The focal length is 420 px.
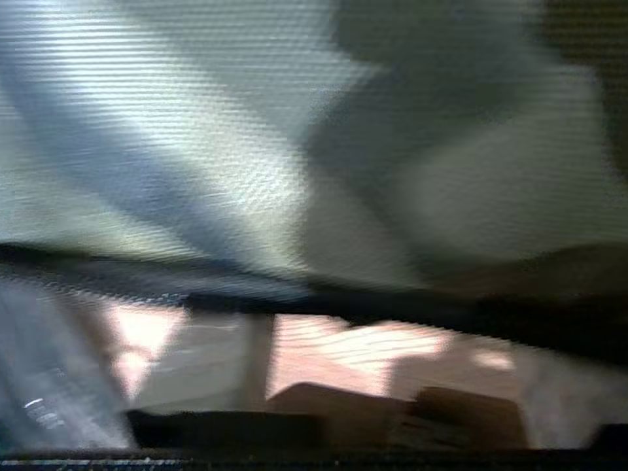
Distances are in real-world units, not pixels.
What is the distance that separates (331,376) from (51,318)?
27.8 cm

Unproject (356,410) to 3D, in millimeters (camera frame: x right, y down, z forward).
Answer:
(36, 145, 346)

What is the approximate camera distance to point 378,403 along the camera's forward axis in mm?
333

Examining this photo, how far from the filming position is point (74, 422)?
44.1 cm

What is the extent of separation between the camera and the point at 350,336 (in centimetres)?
31.2

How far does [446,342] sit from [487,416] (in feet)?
0.235

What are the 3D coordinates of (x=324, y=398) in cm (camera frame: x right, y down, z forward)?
(0.9, 13.7, 35.3)

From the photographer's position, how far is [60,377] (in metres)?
0.431

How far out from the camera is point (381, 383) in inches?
12.67

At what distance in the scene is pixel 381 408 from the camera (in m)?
0.334

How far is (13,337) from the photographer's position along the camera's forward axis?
411 millimetres

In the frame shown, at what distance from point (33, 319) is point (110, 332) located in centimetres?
7.5

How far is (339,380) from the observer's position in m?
0.336

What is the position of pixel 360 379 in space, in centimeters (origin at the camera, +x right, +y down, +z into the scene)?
(3.7, 11.3, 32.8)

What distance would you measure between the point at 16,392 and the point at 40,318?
0.073 metres

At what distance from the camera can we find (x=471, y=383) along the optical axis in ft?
0.959
